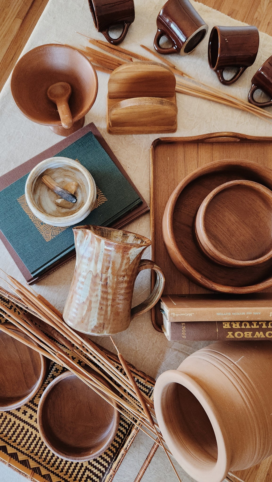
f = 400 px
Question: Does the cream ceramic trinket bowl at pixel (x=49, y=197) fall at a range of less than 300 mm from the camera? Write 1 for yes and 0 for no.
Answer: 0

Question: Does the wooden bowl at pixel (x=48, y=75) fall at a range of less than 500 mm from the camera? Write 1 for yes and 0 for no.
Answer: 0

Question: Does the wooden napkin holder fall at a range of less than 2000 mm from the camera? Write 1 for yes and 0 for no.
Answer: 1

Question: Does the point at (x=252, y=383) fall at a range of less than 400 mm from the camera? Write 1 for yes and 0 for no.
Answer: 0

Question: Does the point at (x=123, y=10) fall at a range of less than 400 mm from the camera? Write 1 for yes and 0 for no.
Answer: 0

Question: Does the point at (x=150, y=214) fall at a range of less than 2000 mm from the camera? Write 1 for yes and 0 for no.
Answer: 1

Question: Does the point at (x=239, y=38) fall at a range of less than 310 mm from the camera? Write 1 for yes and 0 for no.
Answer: 0

